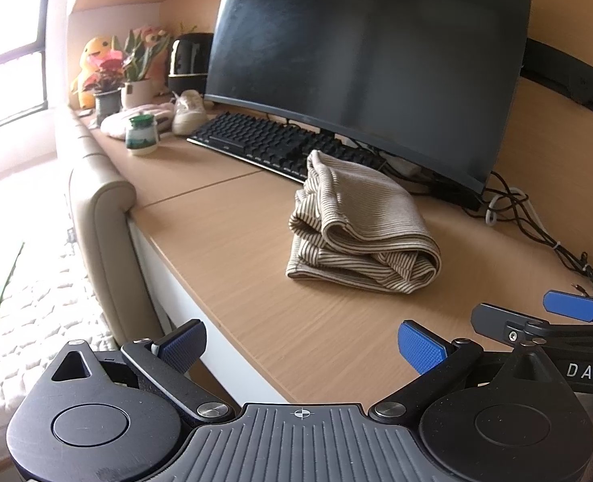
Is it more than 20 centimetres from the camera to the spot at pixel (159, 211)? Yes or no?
Yes.
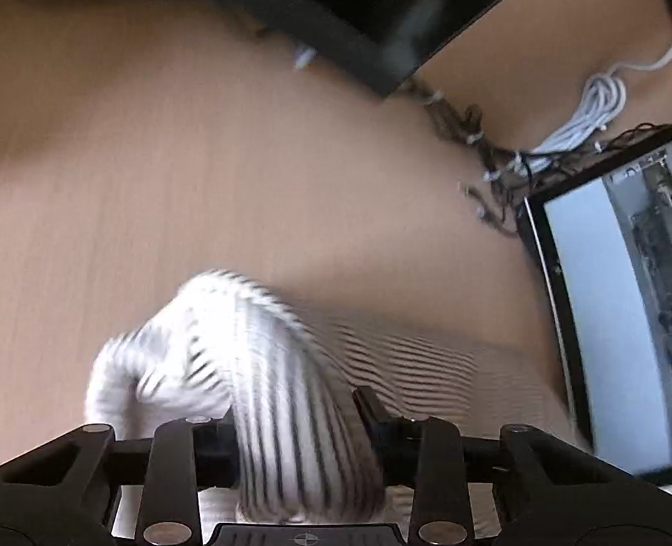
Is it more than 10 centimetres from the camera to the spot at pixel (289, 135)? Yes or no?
Yes.
